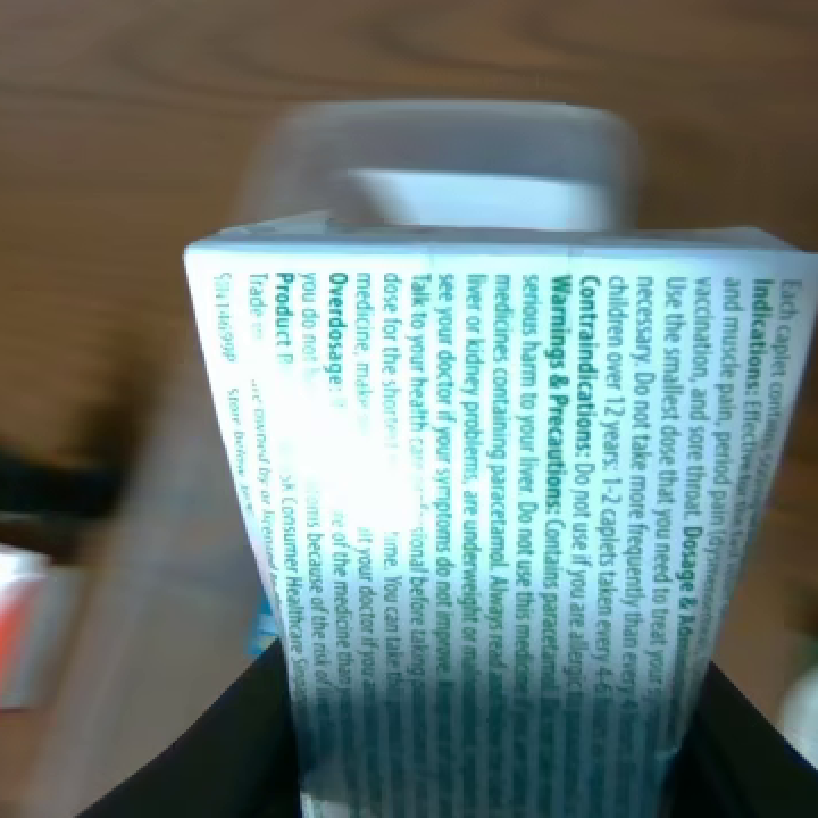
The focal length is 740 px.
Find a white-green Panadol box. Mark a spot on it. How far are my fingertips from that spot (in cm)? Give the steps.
Where the fingertips would meet: at (484, 676), depth ≈ 9.5 cm
White-green Panadol box: at (505, 396), depth ≈ 6.5 cm
Ahead = object depth - fingertip depth = 6.5 - 9.5 = -3.0 cm
Right of the fingertips ≈ 0.2 cm
Down from the fingertips ≈ -3.6 cm
Total distance = sqrt(ahead^2 + right^2 + down^2) = sqrt((-3.0)^2 + 0.2^2 + (-3.6)^2) = 4.7 cm
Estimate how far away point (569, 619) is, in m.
0.07
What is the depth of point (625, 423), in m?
0.07
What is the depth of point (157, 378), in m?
0.39
